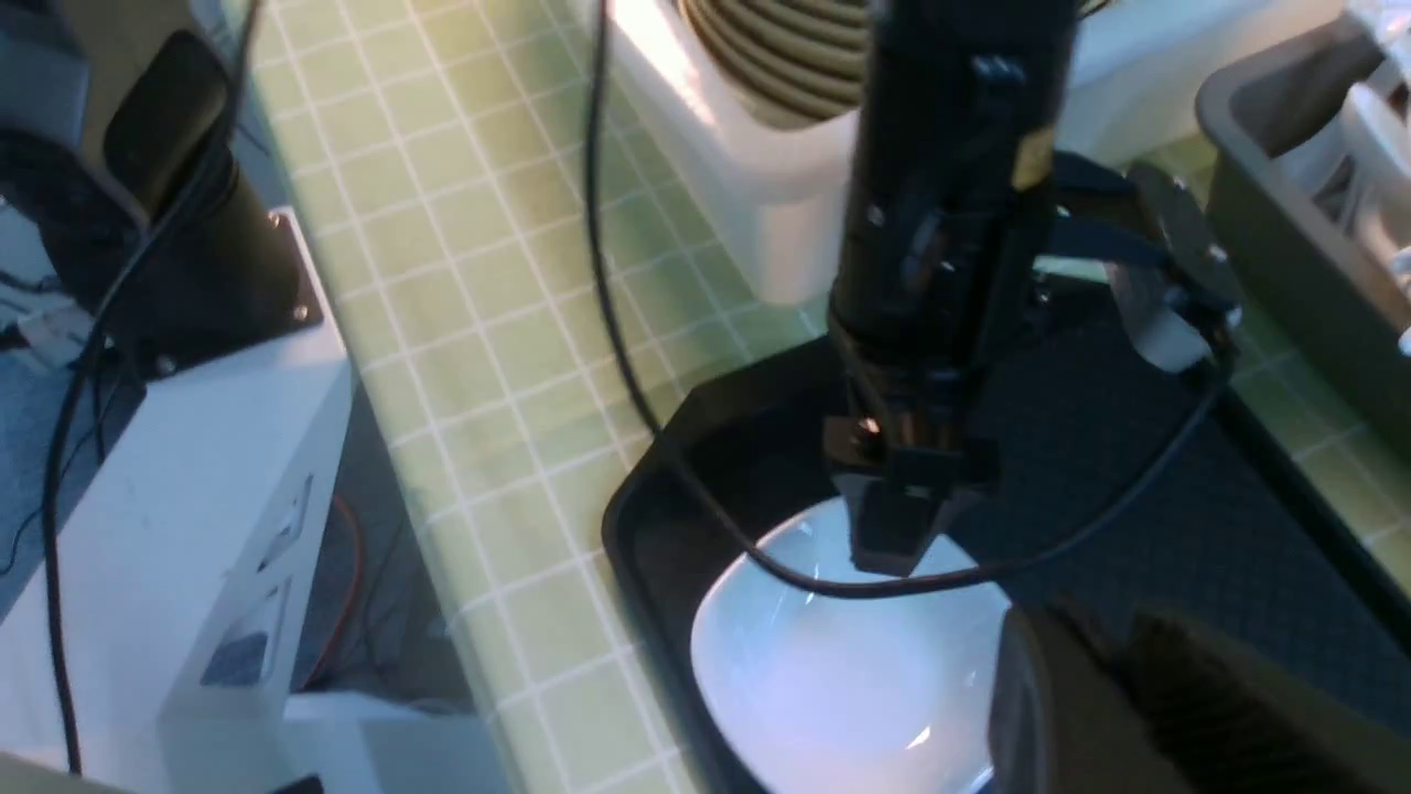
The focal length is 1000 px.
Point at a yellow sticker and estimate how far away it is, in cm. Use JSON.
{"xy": [1033, 159], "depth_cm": 27.7}
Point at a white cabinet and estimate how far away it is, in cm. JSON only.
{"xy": [165, 530], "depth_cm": 50.9}
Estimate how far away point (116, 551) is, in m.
0.51
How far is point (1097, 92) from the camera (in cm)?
46.4
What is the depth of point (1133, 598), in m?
0.44
